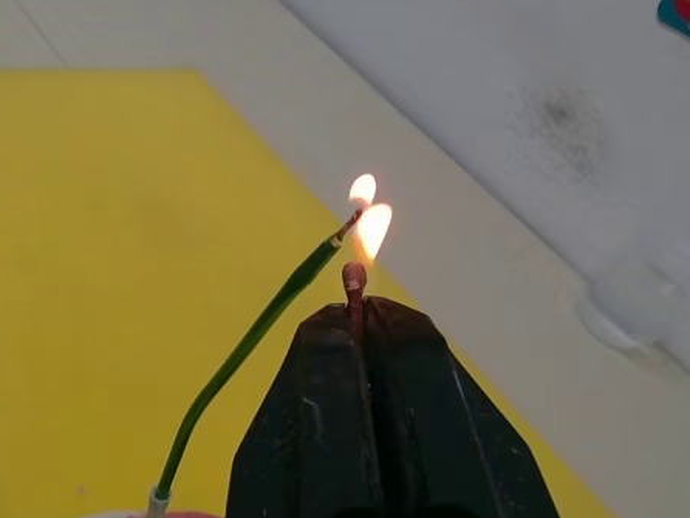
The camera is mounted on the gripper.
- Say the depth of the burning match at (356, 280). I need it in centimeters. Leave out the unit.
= 10.6
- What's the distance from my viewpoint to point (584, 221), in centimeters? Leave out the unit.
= 66.1
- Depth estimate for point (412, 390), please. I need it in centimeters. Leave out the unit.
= 7.1
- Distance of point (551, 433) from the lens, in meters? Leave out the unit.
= 0.431
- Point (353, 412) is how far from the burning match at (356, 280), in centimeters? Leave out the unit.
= 4.1
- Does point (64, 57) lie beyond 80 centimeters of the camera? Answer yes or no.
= No.
